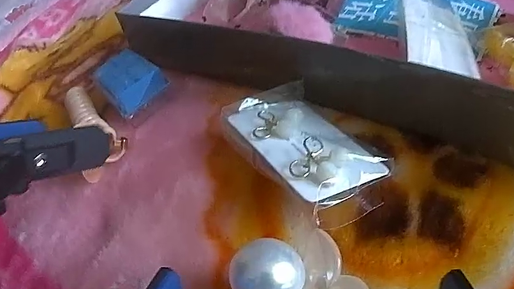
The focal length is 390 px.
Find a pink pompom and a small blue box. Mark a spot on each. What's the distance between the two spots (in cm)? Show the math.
Pink pompom: pixel (298, 20), depth: about 18.7 cm
Small blue box: pixel (131, 81), depth: about 19.4 cm
Gap across the image: about 9.5 cm
Depth gap = 19.4 - 18.7 = 0.7 cm
Straight-line distance = sqrt(gap across the image^2 + depth gap^2) = sqrt(9.5^2 + 0.7^2) = 9.5 cm
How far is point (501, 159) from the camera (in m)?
0.15
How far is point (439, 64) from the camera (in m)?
0.17
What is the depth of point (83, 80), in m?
0.25
